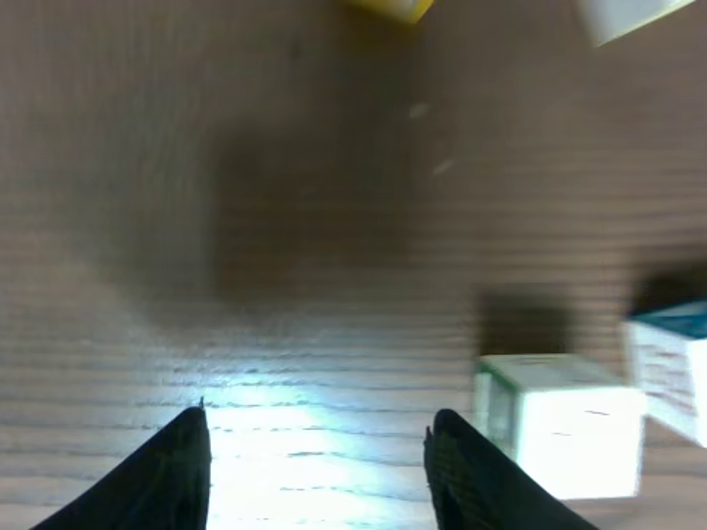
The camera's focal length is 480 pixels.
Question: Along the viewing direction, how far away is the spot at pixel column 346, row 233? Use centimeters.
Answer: 13.9 centimeters

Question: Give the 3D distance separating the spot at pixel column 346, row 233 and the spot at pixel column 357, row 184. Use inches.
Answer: 0.6 inches

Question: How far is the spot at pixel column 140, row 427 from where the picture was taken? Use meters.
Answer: 0.136 meters

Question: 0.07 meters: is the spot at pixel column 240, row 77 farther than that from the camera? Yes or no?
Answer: yes

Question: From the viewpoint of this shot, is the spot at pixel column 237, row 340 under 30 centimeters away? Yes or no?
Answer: yes

